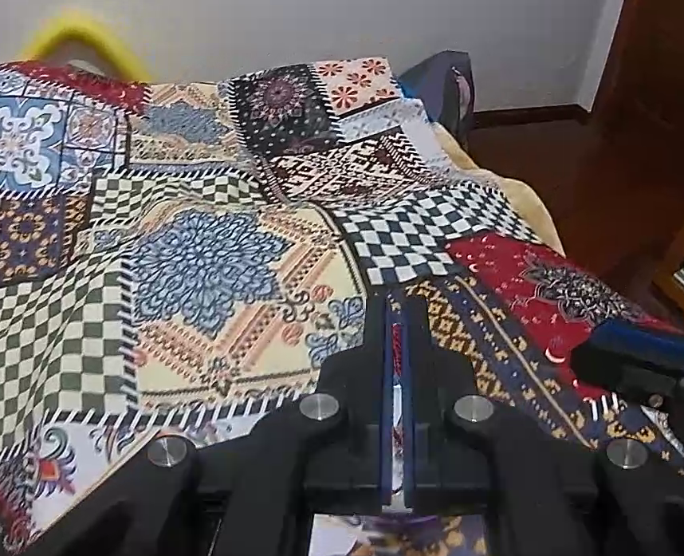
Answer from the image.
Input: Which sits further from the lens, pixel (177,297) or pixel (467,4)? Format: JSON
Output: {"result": "pixel (467,4)"}
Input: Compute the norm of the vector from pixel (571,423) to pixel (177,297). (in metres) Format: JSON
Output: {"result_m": 0.284}
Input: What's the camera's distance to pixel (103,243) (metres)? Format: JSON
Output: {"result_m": 0.432}
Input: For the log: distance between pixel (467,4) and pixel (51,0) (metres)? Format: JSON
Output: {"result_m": 1.373}
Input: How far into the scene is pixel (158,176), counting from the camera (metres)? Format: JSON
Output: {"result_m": 0.544}
